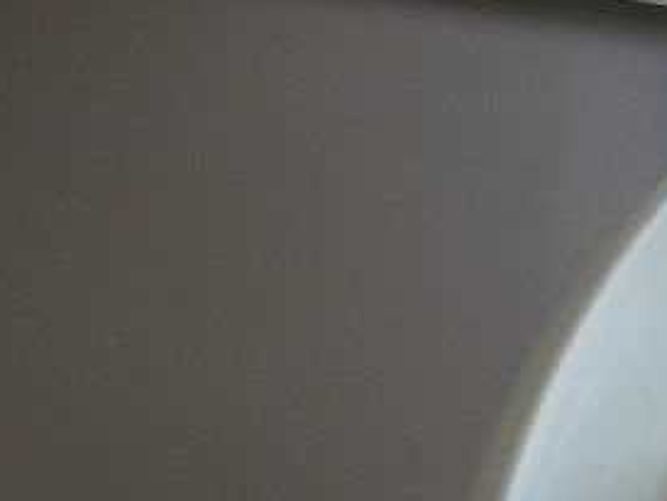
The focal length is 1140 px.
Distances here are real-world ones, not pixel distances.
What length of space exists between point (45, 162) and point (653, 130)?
7.53 inches

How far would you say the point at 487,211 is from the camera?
1.131 ft

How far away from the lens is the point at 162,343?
309mm

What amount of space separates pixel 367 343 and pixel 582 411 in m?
0.173

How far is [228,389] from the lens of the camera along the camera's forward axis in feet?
1.034

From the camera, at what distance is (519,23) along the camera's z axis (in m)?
0.351

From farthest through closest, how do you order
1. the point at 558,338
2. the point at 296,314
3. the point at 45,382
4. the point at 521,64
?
the point at 521,64
the point at 296,314
the point at 45,382
the point at 558,338

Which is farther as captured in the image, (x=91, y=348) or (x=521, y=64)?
(x=521, y=64)

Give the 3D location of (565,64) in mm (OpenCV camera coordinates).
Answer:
(74, -59, 356)

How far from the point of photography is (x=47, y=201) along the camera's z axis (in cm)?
30.0

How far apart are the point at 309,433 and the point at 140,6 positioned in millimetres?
126

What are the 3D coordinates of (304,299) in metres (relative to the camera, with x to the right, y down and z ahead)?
(-0.008, 0.014, 0.324)

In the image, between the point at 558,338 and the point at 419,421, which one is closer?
the point at 558,338

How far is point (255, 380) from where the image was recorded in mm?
318

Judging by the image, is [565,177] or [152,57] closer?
[152,57]

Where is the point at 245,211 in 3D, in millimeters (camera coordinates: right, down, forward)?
(-24, -11, 318)

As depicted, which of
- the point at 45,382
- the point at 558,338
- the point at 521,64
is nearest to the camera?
the point at 558,338

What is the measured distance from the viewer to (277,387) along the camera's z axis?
1.049 feet

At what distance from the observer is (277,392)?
1.049 feet

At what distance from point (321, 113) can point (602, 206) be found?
98 millimetres

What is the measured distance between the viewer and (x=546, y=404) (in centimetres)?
14.7

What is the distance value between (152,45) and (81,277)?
65 mm

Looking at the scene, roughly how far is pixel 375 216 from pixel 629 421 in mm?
173
